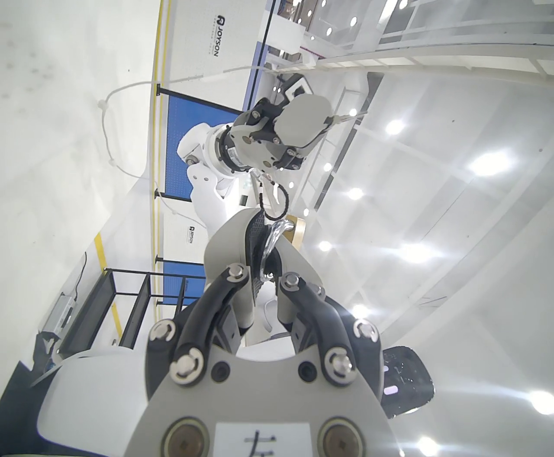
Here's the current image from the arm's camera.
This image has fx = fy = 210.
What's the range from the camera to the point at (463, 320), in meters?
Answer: Maybe 4.688 meters.
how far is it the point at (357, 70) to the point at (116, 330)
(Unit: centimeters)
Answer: They're about 982.4 centimeters apart.
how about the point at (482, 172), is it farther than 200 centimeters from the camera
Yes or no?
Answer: yes
